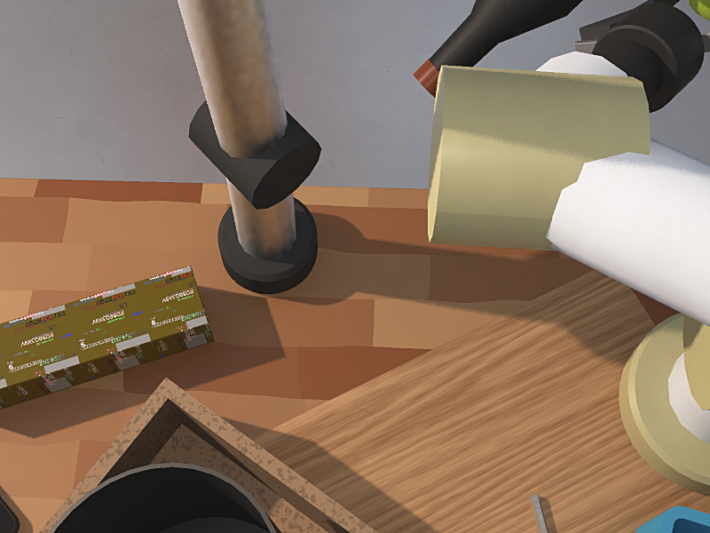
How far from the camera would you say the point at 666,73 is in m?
0.700 meters.
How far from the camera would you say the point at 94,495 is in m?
0.691 meters.
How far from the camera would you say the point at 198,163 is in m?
1.559 meters.
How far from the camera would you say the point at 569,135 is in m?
0.579 meters.
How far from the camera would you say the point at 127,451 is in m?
0.725 meters.
